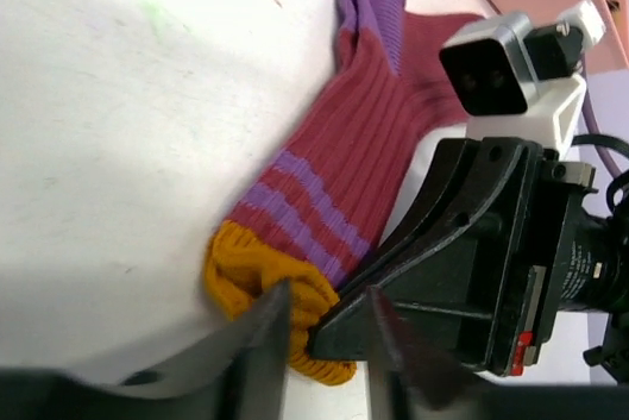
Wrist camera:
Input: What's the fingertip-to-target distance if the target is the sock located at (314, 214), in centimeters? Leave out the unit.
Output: 5.2
